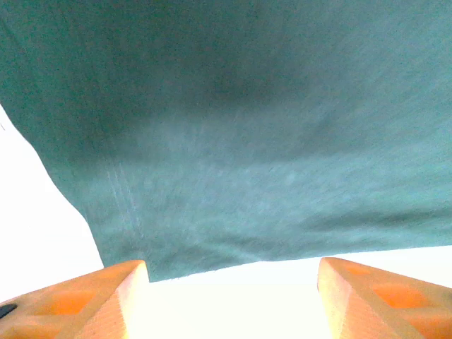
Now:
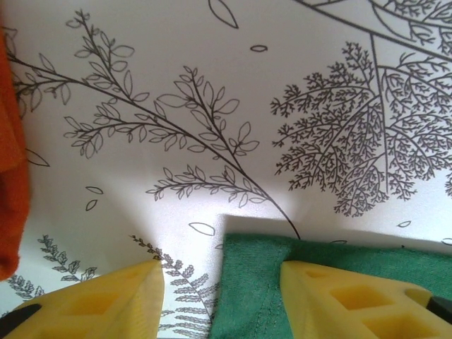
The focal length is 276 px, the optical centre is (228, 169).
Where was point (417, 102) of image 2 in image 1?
out of view
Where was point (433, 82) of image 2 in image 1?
out of view
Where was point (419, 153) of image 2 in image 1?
out of view
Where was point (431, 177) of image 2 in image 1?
out of view
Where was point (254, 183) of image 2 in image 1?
out of view
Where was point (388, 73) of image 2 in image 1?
out of view
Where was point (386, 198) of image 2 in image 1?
out of view
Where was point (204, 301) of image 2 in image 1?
out of view
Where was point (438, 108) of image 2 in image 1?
out of view
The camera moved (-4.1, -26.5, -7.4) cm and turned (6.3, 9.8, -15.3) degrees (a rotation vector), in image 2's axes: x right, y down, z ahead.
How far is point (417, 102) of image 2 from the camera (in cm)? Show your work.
Match in image 1: out of view, so can't triangulate
Depth ≈ 7.1 cm
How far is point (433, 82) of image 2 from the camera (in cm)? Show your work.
Match in image 1: out of view, so can't triangulate
Depth ≈ 6.9 cm
